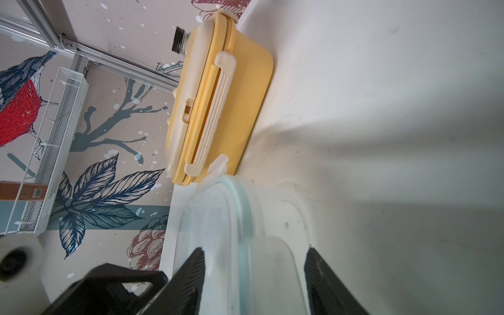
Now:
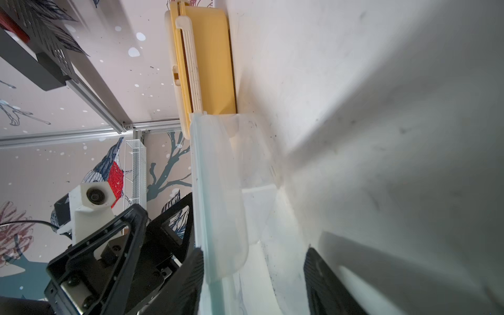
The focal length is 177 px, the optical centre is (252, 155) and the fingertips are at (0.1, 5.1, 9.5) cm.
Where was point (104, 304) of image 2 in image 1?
out of view
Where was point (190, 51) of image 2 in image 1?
[219, 99]
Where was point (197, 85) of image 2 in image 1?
[210, 138]
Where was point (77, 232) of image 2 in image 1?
out of view
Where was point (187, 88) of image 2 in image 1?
[197, 134]
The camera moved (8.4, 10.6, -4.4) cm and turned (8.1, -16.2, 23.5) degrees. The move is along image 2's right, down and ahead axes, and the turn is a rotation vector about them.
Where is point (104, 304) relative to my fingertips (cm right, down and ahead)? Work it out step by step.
Same point in image 1: out of view, so can't triangulate
Depth by eye ≈ 12.3 cm
Right of the camera ≈ -10.4 cm
Down from the camera ≈ 9.6 cm
Offset = (right, down, depth) - fingertips = (-10.4, 9.6, 12.3) - (0.1, 5.1, 9.5) = (-10.5, 4.5, 2.8) cm
Would closing now pinch that exact spot? no
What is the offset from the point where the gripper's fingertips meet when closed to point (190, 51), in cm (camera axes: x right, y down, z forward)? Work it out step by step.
Same point in image 1: (219, 99)
Lens distortion: small
Without the rotation = (219, 99) rotated by (-8.1, 16.2, -23.5) degrees = (255, 133)
Disparity in y = 133 - 51 = 82 px
Pixels from centre = 133 - 155 = -22 px
Depth = (focal length × move down - pixels from centre × move ahead) / disparity = (177 × 10.6 - (-22) × (-4.4)) / 82 = (1876.2 - 96.8) / 82 = 1779.4 / 82 = 21.7 cm
Right of the camera ≈ -7.7 cm
Down from the camera ≈ -12.0 cm
Offset = (right, down, depth) - fingertips = (-7.7, -12.0, 21.7) - (0.1, 5.1, 9.5) = (-7.8, -17.1, 12.2) cm
Would closing now pinch that exact spot? no
